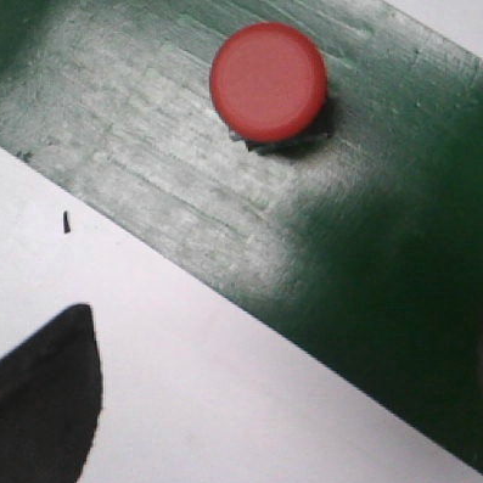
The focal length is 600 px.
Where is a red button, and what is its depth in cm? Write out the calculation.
Location: (268, 73)
Endpoints: (268, 23), (268, 141)
Span in pixels = 141 - 23 = 118 px
Real span ≈ 3.7 cm
Depth = focal length * real span / span in pixels = 600 * 3.7 / 118 = 18.8 cm
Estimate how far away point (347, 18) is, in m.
0.26
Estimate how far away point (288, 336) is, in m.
0.26
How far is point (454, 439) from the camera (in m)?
0.25
